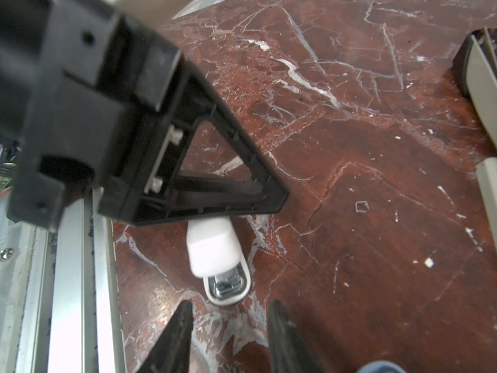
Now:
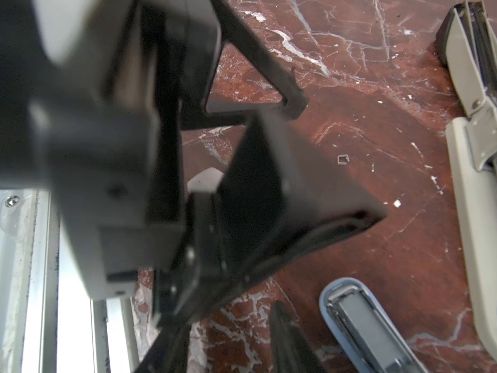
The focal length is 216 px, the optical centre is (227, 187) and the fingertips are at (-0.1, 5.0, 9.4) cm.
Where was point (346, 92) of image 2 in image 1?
[359, 127]
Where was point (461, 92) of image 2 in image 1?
[490, 128]
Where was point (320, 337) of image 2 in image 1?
out of view
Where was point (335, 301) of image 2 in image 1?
out of view
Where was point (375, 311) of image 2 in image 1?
out of view
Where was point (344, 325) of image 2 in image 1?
out of view
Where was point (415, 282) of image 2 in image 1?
[462, 370]
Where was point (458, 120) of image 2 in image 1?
[491, 161]
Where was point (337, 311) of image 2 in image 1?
out of view
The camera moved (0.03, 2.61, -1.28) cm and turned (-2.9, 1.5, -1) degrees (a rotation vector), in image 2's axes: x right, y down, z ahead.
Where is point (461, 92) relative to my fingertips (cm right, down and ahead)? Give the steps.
Same point in image 1: (490, 128)
Lens distortion: small, but non-square pixels can throw off triangulation
Depth ≈ 16.6 cm
Right of the camera ≈ 18.1 cm
Down from the camera ≈ -6.9 cm
From the fingertips = (right, down, depth) - fingertips = (18.1, -6.9, 16.6) - (-0.1, 5.0, 9.4) = (18.2, -11.9, 7.2) cm
Between the fingers? no
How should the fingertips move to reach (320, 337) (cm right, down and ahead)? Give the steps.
Same point in image 1: out of view, so can't triangulate
Depth ≈ 11.1 cm
Right of the camera ≈ 4.8 cm
Down from the camera ≈ 7.3 cm
From the fingertips = (right, down, depth) - fingertips = (4.8, 7.3, 11.1) - (-0.1, 5.0, 9.4) = (4.9, 2.3, 1.7) cm
Between the fingers? no
